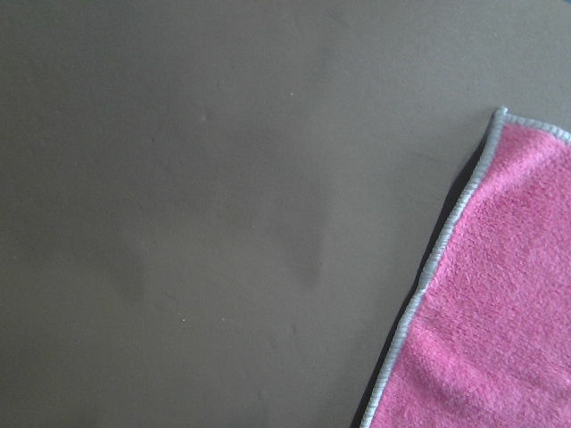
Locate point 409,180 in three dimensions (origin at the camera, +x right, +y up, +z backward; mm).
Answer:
(68, 20, -228)

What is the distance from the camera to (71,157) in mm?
209

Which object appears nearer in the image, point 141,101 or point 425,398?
point 141,101

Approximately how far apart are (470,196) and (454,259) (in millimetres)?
35

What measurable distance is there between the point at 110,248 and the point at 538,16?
264mm

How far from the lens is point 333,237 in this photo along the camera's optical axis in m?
0.225

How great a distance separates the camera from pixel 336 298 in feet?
0.747

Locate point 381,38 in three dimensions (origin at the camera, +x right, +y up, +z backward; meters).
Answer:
(0.051, 0.095, -0.221)

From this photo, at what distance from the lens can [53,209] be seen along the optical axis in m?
0.210

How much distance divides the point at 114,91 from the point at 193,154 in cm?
5.0

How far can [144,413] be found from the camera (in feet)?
0.723

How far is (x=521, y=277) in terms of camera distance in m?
0.235

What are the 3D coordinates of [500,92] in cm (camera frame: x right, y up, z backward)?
(11.9, 6.9, -23.0)

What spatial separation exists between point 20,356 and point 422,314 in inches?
8.43

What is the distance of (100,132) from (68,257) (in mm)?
66

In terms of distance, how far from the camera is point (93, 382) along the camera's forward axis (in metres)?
0.217

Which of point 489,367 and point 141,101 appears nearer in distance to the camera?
point 141,101

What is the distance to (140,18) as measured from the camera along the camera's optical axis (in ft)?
0.682

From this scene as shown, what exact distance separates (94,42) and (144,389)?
0.591 feet

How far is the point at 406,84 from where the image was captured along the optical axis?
0.224 meters
